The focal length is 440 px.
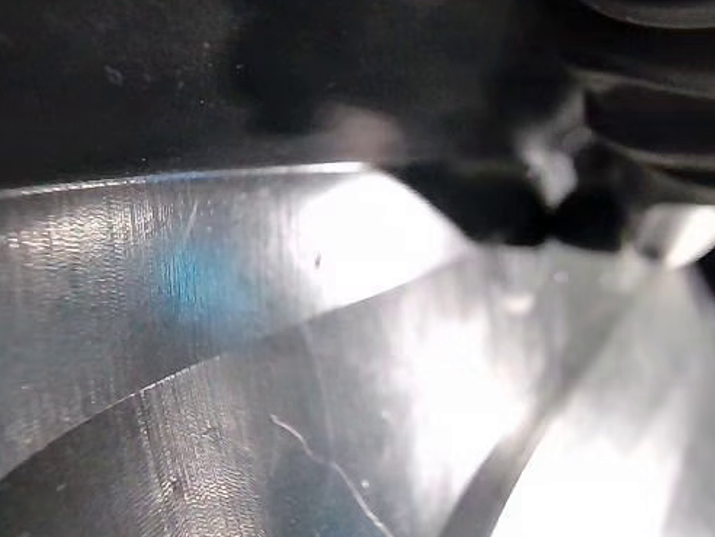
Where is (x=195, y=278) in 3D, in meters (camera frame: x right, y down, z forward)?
(-0.024, 0.002, 0.066)

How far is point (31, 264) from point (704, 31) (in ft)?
0.296

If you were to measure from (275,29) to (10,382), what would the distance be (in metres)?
0.055

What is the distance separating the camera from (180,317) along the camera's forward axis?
0.064 m

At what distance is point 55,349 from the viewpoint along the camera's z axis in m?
0.054

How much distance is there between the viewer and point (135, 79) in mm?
59

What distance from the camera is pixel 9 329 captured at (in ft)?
0.171

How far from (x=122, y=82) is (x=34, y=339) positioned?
0.034m

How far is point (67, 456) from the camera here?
54mm

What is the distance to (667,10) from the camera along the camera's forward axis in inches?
2.01

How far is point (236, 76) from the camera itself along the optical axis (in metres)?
0.068

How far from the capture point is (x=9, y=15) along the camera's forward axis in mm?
47

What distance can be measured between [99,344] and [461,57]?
0.076 meters

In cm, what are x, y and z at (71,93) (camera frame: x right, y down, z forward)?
(-3.5, -2.1, 5.5)

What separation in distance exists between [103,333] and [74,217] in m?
0.015

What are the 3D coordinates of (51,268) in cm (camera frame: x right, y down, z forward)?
(-3.7, 0.0, 5.6)

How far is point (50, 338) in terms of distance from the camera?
5.4cm
